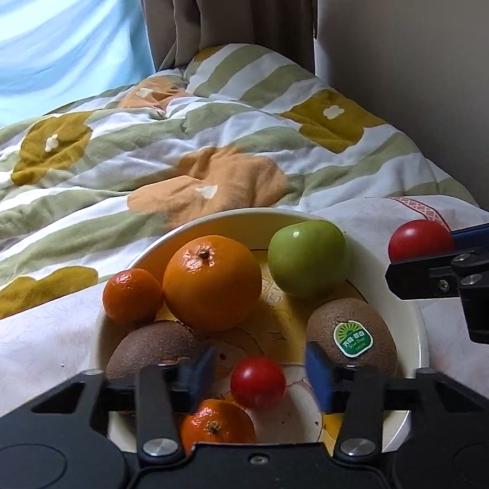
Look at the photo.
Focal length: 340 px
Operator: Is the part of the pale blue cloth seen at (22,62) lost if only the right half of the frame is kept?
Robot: Yes
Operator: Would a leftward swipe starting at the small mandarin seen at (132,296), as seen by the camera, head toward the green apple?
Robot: No
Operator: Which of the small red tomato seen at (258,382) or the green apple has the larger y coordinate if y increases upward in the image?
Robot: The green apple
